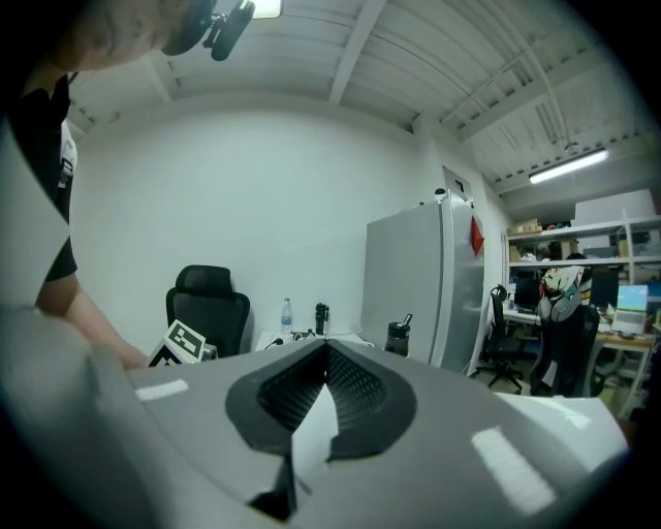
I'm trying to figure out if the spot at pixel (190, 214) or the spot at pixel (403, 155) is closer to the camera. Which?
spot at pixel (190, 214)
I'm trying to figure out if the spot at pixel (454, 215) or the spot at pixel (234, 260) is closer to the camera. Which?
spot at pixel (454, 215)
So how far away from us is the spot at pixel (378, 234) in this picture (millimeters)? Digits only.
884
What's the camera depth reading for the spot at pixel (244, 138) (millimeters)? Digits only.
904
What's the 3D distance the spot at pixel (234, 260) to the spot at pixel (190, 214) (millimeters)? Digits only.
462
